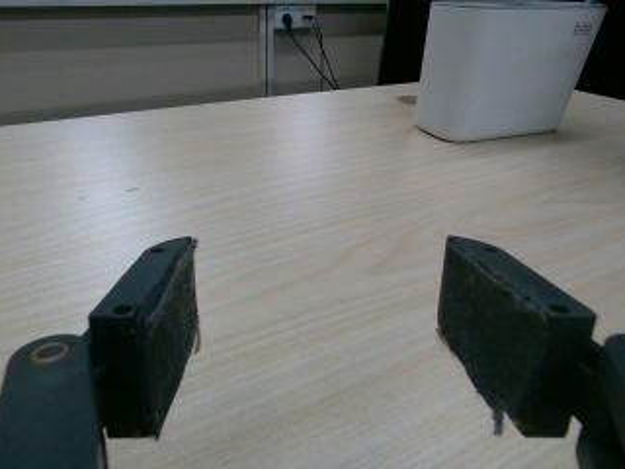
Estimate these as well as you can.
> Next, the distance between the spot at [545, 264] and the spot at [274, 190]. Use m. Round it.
Looks like 0.18 meters.
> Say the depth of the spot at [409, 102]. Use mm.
Somewhere near 557 millimeters.
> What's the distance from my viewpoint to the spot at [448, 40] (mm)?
It's 374 millimeters away.
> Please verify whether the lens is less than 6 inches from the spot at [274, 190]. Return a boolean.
False
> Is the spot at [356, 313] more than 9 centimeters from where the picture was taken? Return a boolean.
True
